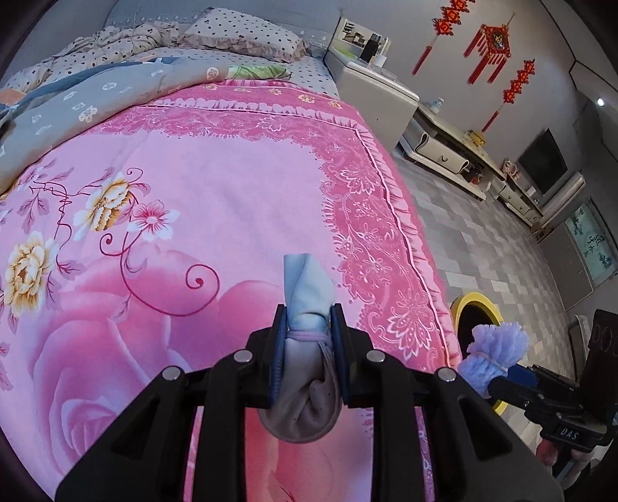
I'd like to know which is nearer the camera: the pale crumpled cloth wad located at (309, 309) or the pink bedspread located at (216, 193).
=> The pale crumpled cloth wad is closer to the camera.
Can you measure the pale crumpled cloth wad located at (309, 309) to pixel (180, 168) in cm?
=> Just about 28.9 cm.
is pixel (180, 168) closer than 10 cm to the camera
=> No.
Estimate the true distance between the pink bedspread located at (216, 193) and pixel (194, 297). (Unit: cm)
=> I'd say 14.1 cm.
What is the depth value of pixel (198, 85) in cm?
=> 46.5 cm from the camera.
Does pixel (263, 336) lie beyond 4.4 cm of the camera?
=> Yes.
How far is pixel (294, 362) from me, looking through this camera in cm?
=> Maybe 9.5 cm.
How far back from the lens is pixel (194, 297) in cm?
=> 19.5 cm or so.
